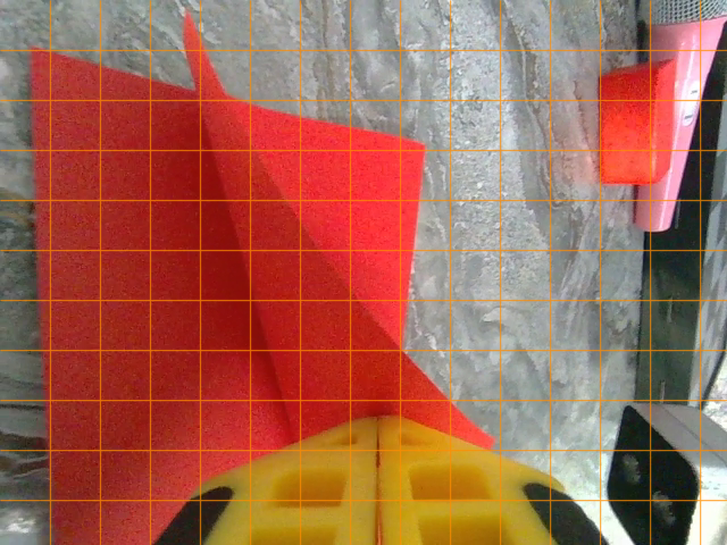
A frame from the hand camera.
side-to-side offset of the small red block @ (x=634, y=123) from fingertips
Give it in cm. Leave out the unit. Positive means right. +13.8
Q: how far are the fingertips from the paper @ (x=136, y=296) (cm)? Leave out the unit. 5.6
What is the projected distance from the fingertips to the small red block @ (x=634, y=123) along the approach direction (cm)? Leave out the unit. 18.0
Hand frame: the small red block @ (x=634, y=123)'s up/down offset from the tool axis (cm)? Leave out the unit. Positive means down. -4.2
